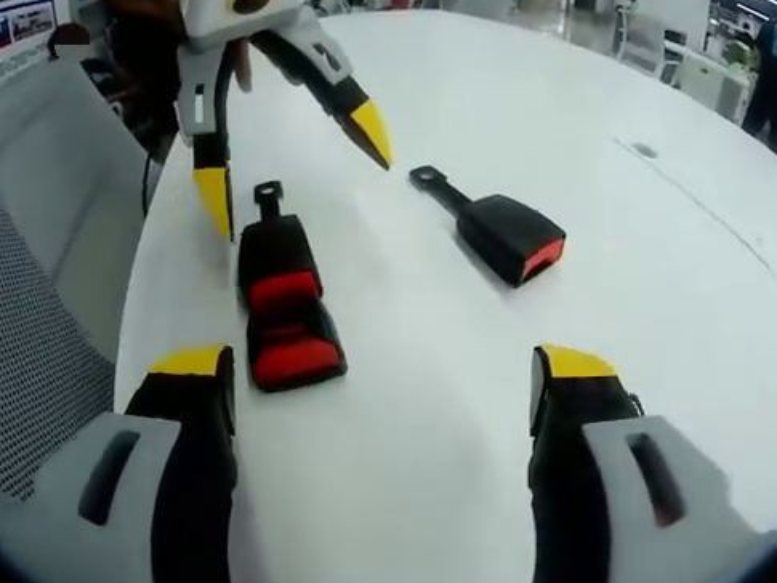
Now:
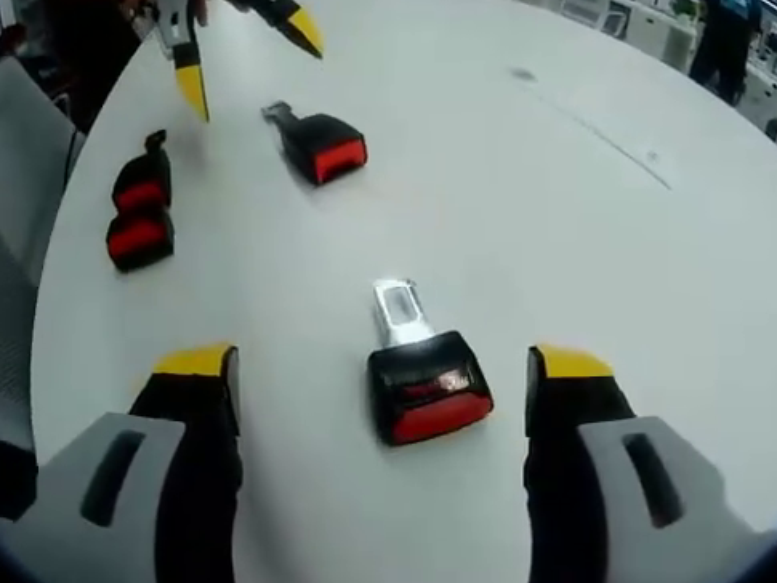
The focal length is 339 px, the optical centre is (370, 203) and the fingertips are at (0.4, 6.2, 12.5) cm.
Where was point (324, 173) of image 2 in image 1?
[526, 273]
